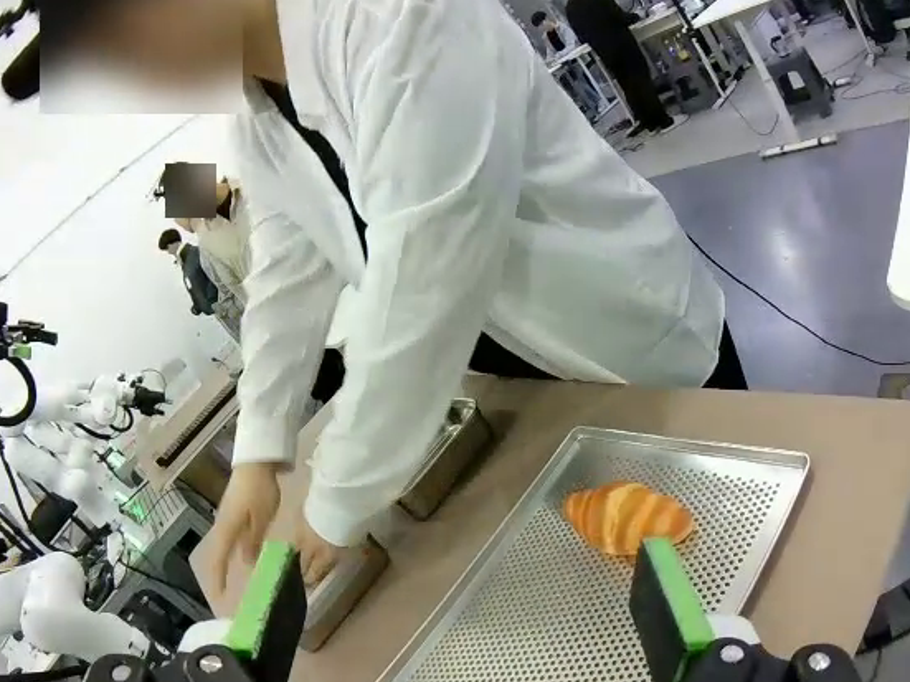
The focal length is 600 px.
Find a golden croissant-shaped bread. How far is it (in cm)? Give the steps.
Location: (616, 516)
Endpoints: (628, 483), (628, 554)
Size in the image = 554 − 483 = 71 px
Real size ≈ 6.5 cm
Depth = focal length × real size ÷ size in the image = 600 × 6.5 ÷ 71 = 54.9 cm
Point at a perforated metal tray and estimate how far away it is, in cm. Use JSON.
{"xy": [527, 664], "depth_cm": 49.6}
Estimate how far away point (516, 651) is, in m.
0.516
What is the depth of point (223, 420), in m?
2.175
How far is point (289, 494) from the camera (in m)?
1.089
